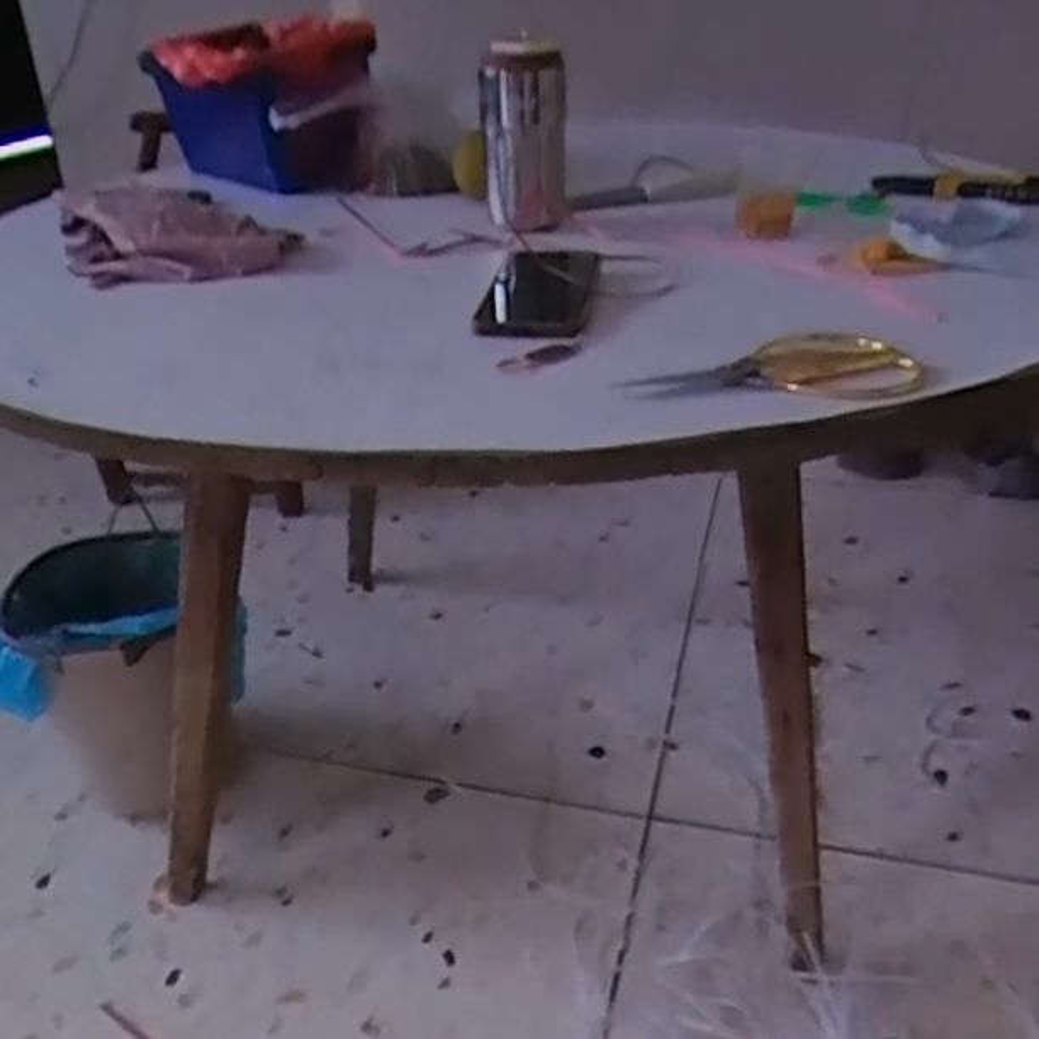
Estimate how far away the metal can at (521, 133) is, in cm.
97.5
